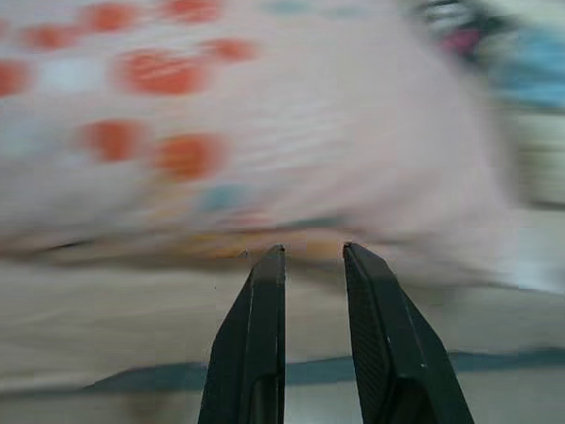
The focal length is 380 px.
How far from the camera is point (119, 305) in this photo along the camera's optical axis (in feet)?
1.18

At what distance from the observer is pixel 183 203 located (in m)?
0.26

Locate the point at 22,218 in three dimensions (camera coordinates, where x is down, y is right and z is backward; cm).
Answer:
(0.4, -18.3, -26.8)

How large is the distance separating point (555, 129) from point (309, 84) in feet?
0.81

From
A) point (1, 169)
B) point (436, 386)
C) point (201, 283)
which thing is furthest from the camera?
point (201, 283)

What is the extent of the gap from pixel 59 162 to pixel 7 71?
70 mm

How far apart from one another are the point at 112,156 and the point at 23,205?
0.07 meters

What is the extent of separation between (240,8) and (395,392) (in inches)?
13.02

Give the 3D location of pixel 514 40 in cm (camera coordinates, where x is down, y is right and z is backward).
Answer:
(-17.5, 23.6, -39.3)

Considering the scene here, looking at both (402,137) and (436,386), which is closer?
(436,386)

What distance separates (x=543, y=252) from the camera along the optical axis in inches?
14.85

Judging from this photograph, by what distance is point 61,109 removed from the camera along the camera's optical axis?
0.25 m

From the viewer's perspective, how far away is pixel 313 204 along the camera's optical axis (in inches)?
10.51

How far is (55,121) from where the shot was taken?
24.9 cm

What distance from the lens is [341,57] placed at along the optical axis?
318 millimetres

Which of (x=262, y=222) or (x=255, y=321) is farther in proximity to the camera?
(x=262, y=222)

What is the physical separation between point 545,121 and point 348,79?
0.684 feet

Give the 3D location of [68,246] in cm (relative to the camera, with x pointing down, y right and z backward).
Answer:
(2.9, -17.7, -31.6)

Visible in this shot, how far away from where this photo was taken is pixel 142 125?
0.26 meters

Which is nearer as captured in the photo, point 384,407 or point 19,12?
point 384,407

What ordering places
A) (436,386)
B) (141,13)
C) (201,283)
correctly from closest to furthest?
(436,386) < (141,13) < (201,283)

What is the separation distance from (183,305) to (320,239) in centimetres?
15.7

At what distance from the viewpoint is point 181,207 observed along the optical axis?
0.26 meters
